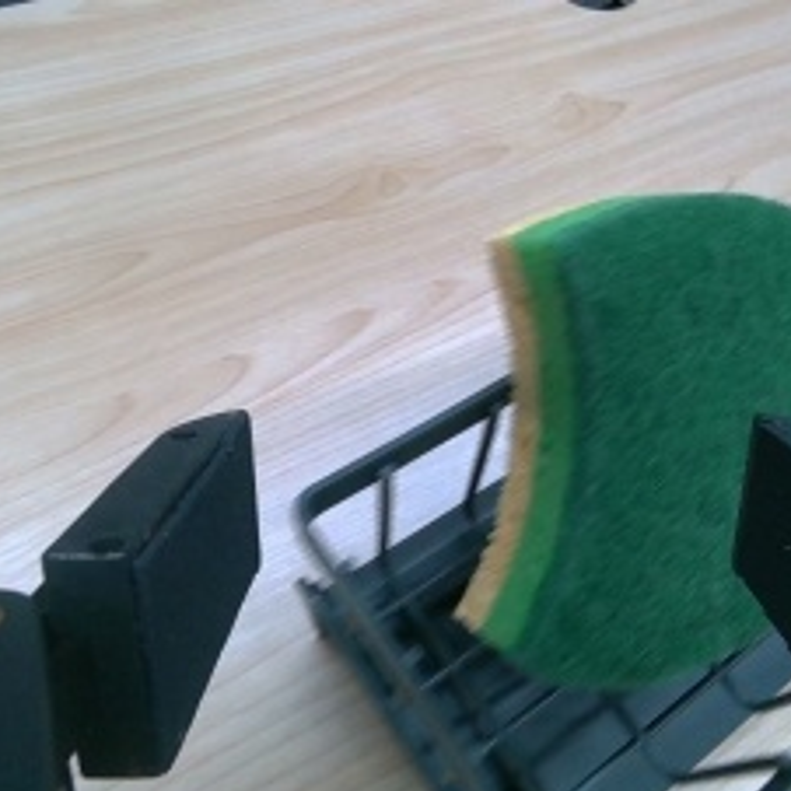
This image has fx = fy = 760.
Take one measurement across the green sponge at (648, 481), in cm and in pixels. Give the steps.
Physical span ≈ 10.1 cm
Endpoints: (628, 687), (676, 196)
Span in the image = √((676 − 628)² + (687 − 196)²) = 493 px
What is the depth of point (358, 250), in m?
0.303
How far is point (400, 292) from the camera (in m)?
0.295
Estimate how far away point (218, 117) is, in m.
0.333
